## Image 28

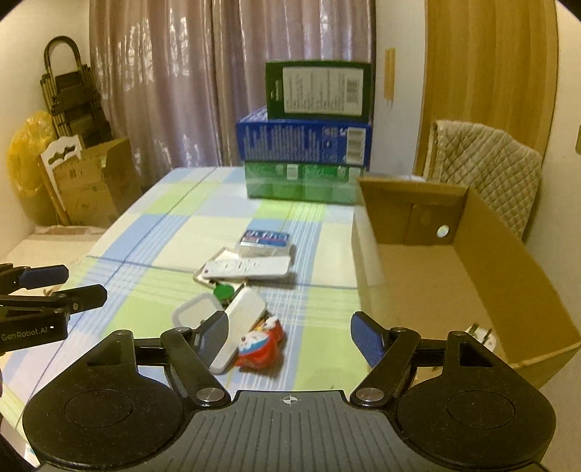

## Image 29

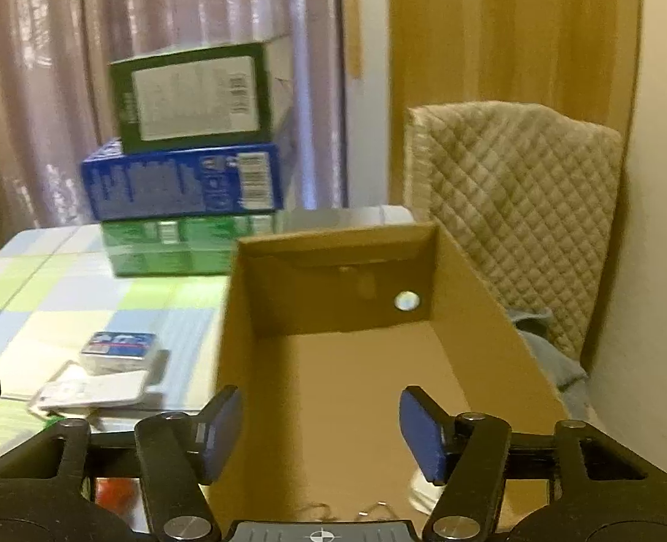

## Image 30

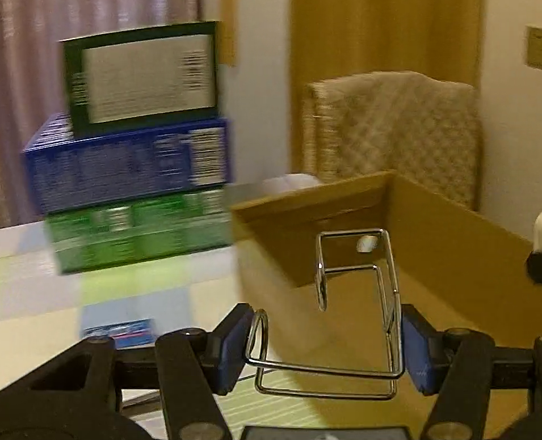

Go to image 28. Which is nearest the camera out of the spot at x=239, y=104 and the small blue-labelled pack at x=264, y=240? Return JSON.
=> {"answer": "small blue-labelled pack at x=264, y=240"}
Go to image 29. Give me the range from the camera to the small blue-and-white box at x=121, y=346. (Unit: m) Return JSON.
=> {"answer_m": 0.454}
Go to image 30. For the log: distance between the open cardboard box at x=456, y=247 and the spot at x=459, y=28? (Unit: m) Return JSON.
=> {"answer_m": 0.659}
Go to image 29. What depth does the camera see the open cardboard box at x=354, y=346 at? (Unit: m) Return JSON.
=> {"answer_m": 0.500}
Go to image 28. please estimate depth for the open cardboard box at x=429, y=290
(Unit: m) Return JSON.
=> {"answer_m": 0.384}
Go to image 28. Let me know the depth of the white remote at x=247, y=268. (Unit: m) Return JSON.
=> {"answer_m": 0.402}
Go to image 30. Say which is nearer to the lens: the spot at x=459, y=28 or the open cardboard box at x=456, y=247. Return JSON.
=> {"answer": "open cardboard box at x=456, y=247"}
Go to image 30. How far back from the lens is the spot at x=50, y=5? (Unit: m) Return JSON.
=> {"answer_m": 1.182}
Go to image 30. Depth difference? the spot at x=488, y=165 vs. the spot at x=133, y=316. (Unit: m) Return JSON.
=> {"answer_m": 0.464}
